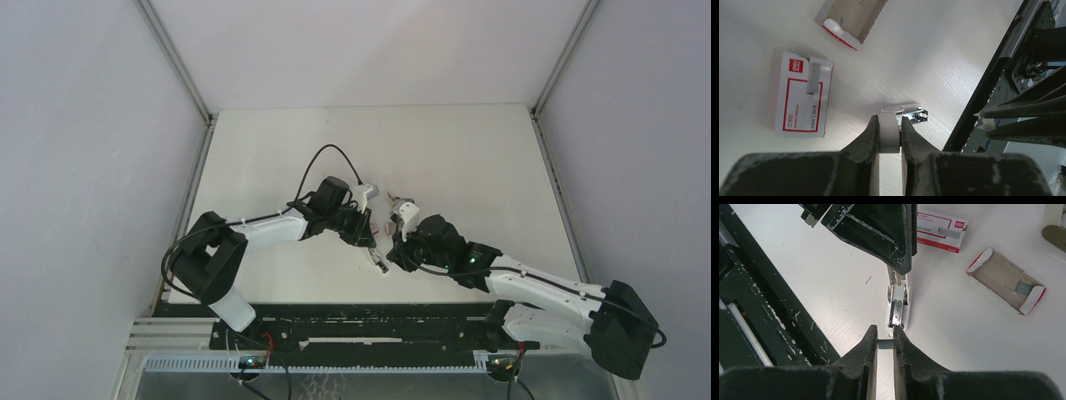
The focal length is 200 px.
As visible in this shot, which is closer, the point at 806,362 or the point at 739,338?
the point at 806,362

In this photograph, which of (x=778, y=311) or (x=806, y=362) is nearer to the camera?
(x=806, y=362)

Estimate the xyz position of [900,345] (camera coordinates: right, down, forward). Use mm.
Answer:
(4, 22, 101)

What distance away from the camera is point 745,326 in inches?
11.47

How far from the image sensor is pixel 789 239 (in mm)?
296

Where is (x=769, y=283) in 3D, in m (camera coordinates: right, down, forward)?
(-0.189, -0.028, 0.298)

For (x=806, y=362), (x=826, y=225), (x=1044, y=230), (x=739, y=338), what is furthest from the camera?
(x=739, y=338)

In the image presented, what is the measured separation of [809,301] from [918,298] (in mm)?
153

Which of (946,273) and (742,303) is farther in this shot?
(742,303)

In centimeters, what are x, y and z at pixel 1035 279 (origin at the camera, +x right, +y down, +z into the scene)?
(15.9, -2.5, 22.2)

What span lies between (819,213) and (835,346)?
0.18 m

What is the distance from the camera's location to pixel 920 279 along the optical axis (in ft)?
0.81

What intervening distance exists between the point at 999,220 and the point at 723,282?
410 millimetres

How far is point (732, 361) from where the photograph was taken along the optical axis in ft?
0.94

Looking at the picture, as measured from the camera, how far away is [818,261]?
0.28 meters

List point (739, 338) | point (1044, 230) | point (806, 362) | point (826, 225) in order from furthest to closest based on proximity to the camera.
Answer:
point (739, 338) > point (806, 362) > point (1044, 230) > point (826, 225)

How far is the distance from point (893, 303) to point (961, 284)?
8.4cm

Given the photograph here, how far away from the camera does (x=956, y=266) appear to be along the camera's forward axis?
241 mm

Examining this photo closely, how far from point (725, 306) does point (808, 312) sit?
0.14 metres

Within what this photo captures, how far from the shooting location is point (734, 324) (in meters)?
0.29

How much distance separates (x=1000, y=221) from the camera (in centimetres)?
23.7

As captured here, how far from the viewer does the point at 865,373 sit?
0.218 ft

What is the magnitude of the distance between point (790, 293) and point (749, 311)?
0.232 feet
